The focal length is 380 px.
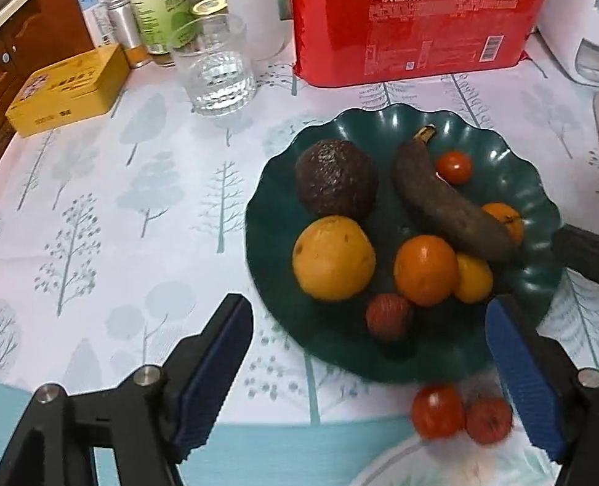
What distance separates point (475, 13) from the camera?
29.4cm

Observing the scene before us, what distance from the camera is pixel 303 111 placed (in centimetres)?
37.0

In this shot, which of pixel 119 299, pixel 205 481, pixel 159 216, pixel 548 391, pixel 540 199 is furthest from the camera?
pixel 159 216

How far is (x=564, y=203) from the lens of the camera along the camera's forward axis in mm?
275

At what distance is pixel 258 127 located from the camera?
365 mm

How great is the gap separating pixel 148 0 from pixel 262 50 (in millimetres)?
161

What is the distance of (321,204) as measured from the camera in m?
0.254

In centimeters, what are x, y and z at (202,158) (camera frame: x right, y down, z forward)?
(-9.5, -7.9, 35.3)

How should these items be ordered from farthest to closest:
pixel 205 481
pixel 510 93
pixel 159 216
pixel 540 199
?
pixel 510 93, pixel 159 216, pixel 540 199, pixel 205 481

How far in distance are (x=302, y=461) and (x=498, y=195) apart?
0.825 ft

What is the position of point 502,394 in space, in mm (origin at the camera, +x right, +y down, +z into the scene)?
(130, 107, 214)

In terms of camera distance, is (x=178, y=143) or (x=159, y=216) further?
(x=178, y=143)

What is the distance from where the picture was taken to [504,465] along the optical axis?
189mm

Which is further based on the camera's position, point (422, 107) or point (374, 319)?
point (422, 107)

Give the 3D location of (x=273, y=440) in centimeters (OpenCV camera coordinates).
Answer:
(-2.2, 12.9, 22.4)

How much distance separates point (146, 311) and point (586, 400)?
287mm

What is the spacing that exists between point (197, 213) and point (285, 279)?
11.1cm

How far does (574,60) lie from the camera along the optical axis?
0.326 m

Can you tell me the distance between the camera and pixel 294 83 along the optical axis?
395 millimetres

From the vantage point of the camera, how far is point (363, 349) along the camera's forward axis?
0.233 metres

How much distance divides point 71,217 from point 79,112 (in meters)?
0.165

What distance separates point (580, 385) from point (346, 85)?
1.234 feet

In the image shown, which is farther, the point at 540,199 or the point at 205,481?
the point at 540,199
